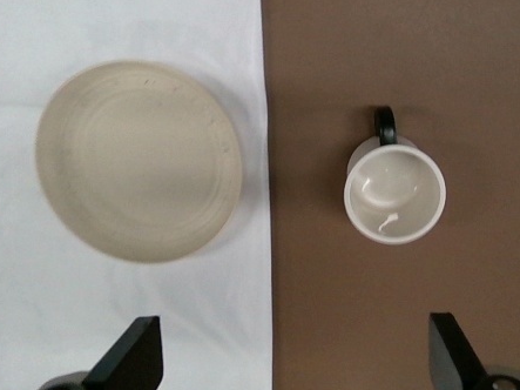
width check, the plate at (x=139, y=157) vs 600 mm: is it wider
no
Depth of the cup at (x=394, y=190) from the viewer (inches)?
19.8 in
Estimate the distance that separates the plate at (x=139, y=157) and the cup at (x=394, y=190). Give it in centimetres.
28.7 cm
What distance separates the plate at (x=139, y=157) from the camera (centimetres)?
50.6 cm
